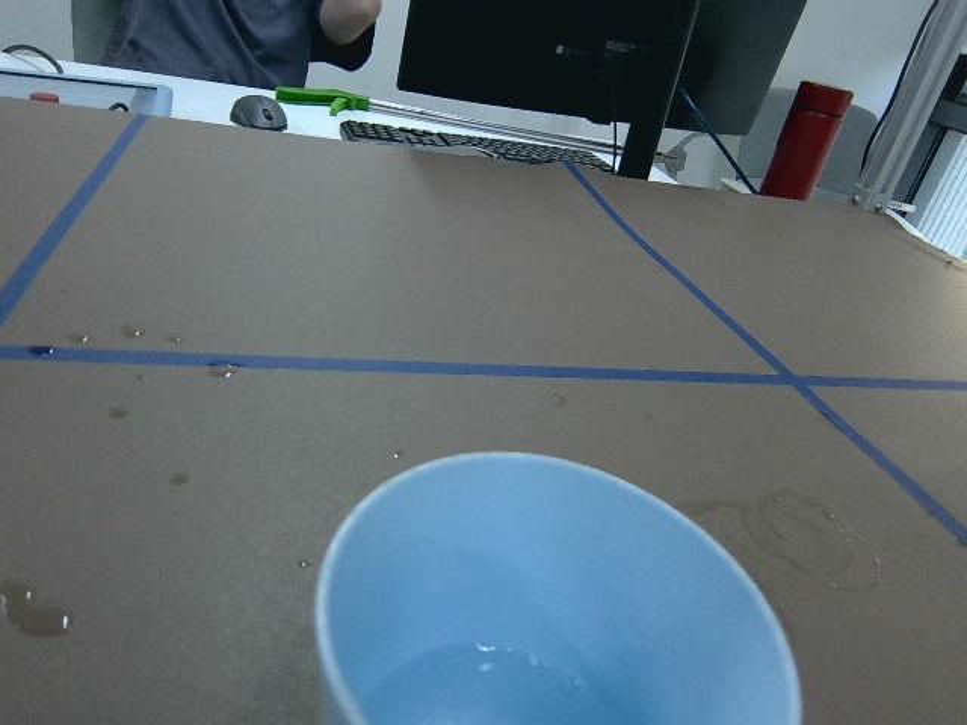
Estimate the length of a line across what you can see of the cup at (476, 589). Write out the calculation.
Real size ≈ 9.7 cm
Opposite edges: (318, 589), (757, 589)
Size in the image = 757 - 318 = 439 px
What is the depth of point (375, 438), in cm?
27.8
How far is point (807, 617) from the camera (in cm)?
23.9
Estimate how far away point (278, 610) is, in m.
0.20
